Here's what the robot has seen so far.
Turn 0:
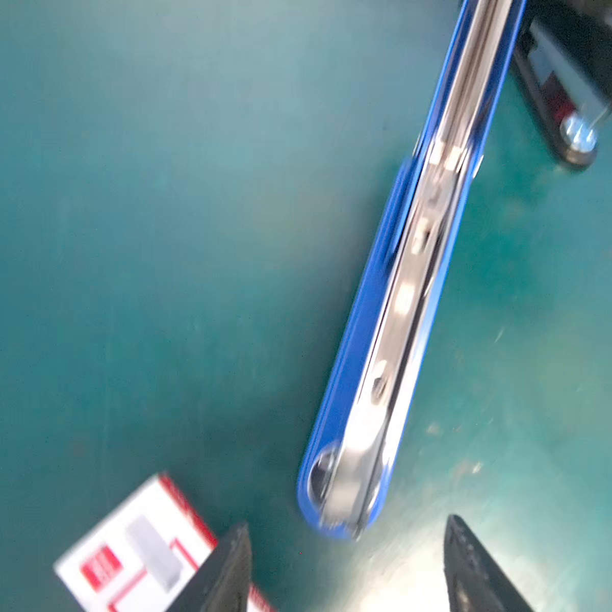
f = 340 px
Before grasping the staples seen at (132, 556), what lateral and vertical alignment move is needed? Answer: 2.7in to the left and 0.9in down
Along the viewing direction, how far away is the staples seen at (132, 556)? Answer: 4.4in
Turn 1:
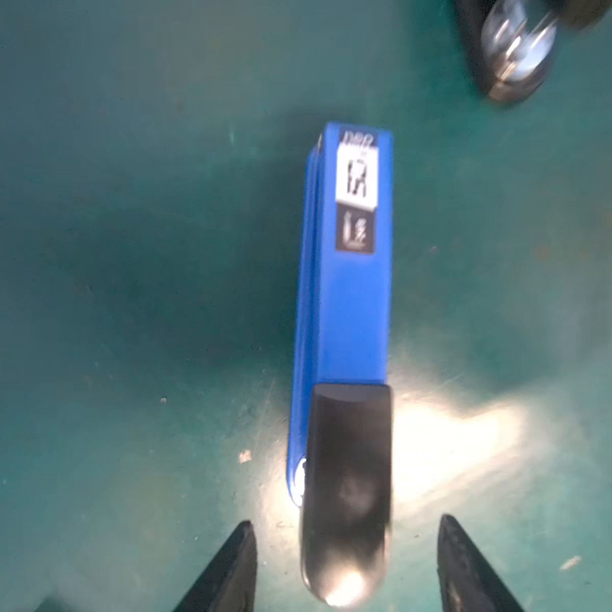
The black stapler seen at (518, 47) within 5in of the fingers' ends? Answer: no
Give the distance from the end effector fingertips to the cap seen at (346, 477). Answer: 0.5in
